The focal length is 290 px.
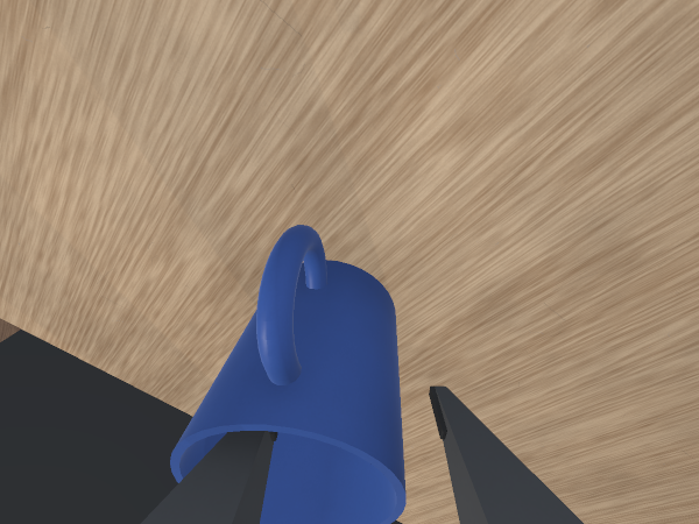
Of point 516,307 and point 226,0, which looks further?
point 516,307

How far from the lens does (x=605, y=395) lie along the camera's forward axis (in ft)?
0.590

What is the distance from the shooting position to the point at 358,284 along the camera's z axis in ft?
0.455

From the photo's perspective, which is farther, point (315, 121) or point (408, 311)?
point (408, 311)

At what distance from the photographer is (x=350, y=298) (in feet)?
0.417

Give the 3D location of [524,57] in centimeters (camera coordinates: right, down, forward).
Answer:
(6.2, -7.2, 10.2)

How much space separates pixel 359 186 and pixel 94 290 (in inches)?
6.93

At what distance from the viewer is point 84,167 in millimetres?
140

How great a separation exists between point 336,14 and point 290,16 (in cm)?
1.6

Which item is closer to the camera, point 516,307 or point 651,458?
point 516,307

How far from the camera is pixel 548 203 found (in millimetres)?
125

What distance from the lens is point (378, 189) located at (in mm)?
130

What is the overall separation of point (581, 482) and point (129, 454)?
585 mm

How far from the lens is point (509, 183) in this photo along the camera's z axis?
0.404 feet

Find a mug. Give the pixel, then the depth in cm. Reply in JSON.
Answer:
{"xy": [313, 395], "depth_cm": 8.4}

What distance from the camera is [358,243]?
5.71 inches

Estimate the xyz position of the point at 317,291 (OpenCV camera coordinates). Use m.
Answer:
(-0.014, 0.013, 0.127)

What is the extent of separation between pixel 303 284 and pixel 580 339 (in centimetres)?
15.9
